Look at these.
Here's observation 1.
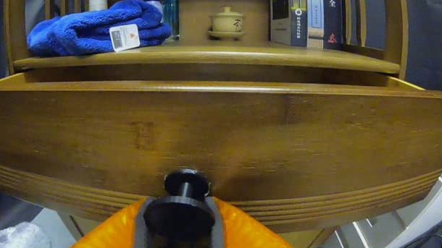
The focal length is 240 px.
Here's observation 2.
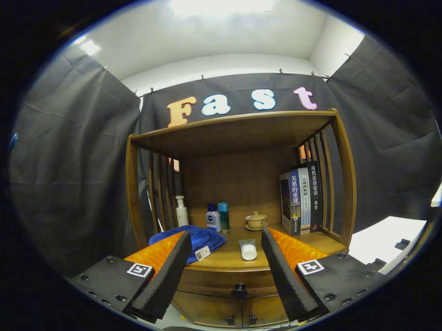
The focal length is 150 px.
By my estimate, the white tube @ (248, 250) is 31.2 centimeters from the camera.
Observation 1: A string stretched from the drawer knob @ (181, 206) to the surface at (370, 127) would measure 12.4 centimeters.
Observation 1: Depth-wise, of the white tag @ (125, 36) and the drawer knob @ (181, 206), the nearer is the drawer knob.
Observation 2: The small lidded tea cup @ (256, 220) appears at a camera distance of 52.5 centimeters.
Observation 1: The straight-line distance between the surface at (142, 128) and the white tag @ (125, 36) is 21.1 centimeters.
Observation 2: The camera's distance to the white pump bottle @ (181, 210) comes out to 56.7 centimeters.
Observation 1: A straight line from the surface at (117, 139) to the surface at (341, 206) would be 17.4 centimeters long.
